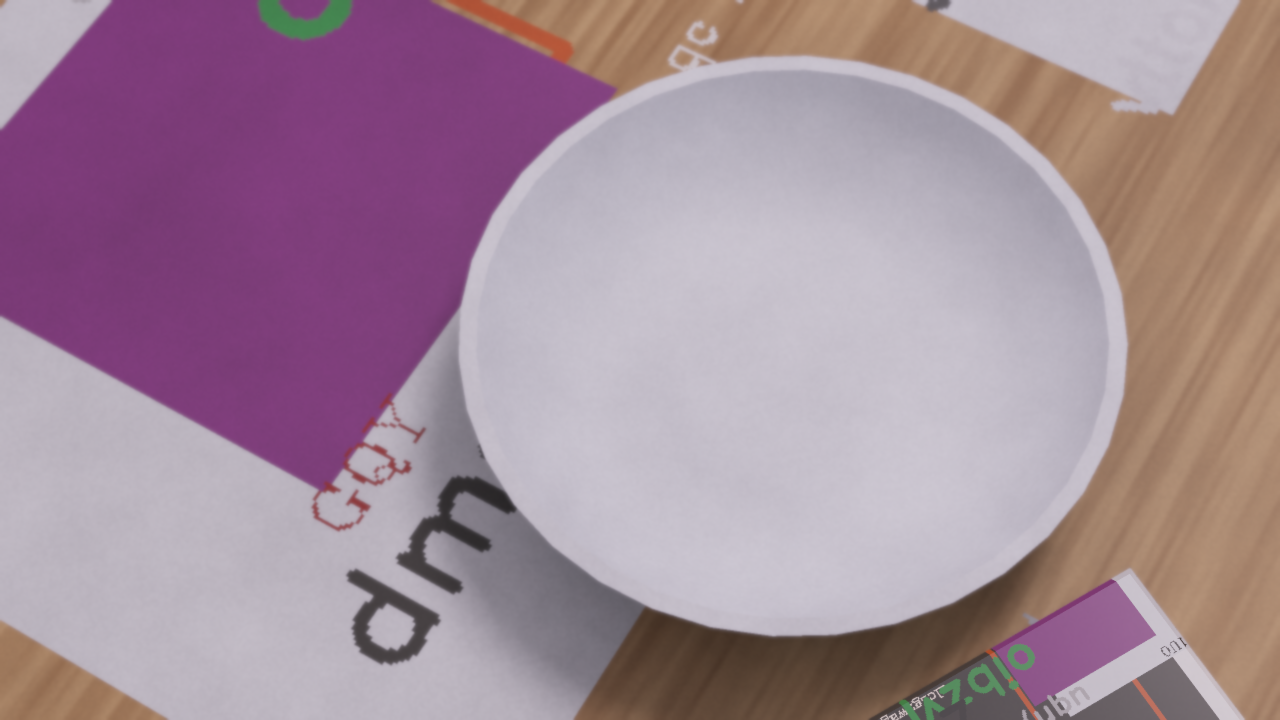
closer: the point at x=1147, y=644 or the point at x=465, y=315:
The point at x=1147, y=644
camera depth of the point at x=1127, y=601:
26.5cm
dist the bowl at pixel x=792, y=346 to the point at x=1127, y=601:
16.1cm
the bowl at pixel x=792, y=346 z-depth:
42.1cm
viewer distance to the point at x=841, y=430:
41.2cm
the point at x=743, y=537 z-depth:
40.3cm
